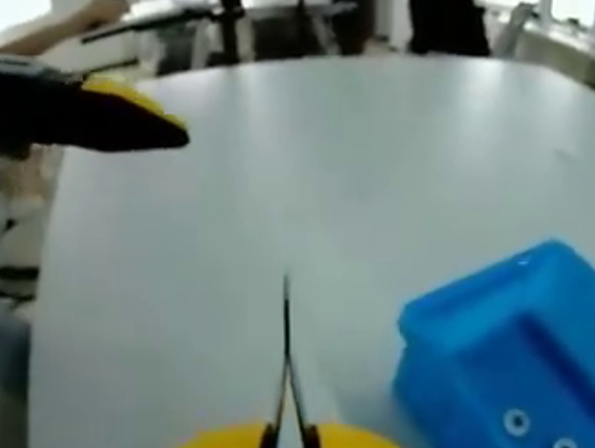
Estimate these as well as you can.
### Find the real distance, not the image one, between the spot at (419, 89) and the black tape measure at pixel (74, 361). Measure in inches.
can't see any black tape measure

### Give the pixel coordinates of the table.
(245, 183)

